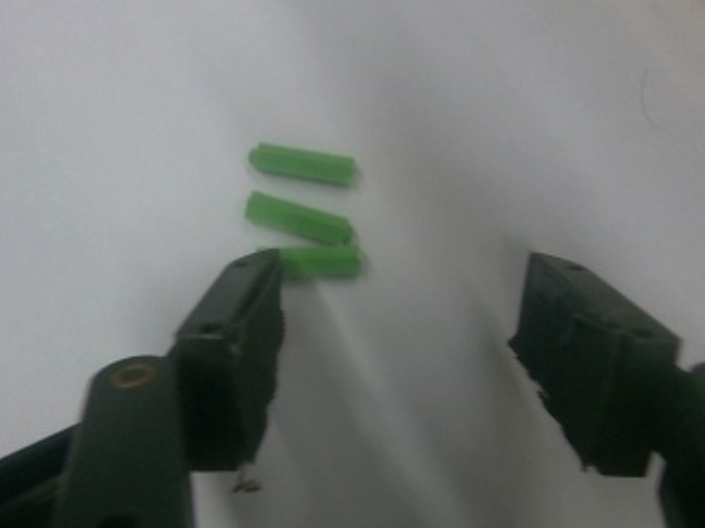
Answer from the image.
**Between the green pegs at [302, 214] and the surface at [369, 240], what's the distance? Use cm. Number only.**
1.7

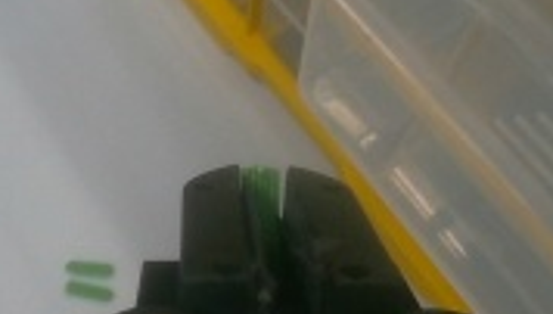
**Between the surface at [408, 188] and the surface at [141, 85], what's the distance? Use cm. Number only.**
18.5

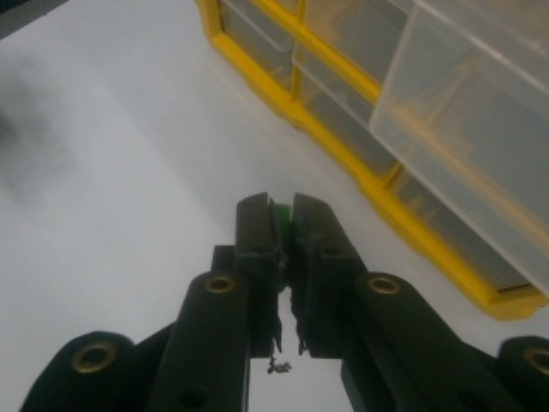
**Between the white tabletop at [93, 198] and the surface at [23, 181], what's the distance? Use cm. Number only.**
8.2

